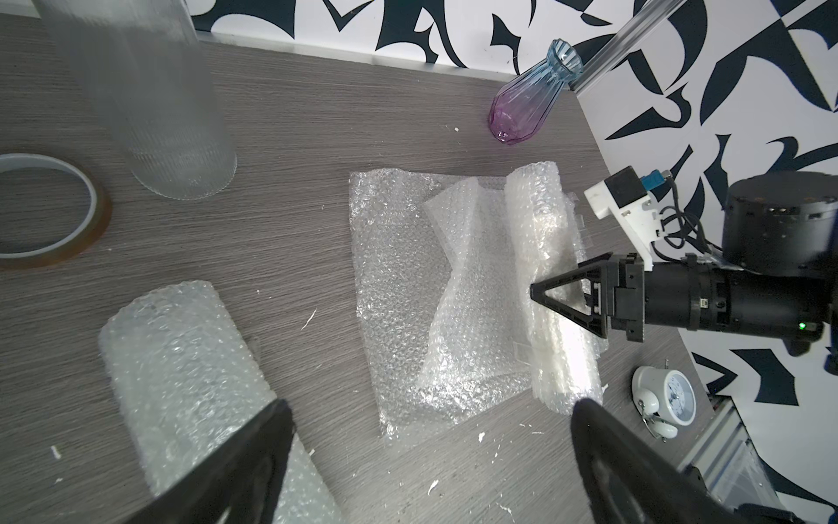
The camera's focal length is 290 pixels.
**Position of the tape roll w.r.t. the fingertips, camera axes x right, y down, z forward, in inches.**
(-11.1, -2.7, 5.9)

